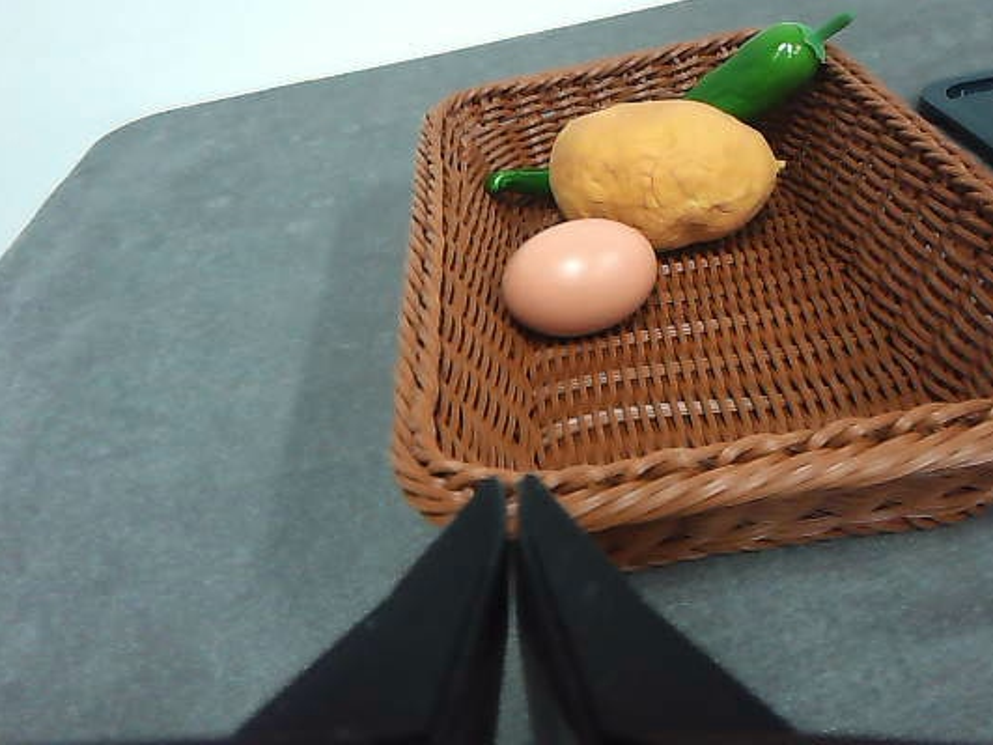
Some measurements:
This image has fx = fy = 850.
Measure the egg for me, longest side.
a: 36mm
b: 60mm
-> b
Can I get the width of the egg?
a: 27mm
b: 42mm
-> b
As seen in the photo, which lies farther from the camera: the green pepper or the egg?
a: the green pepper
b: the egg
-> a
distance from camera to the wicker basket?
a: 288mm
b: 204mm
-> a
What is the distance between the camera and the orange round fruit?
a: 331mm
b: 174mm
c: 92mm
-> a
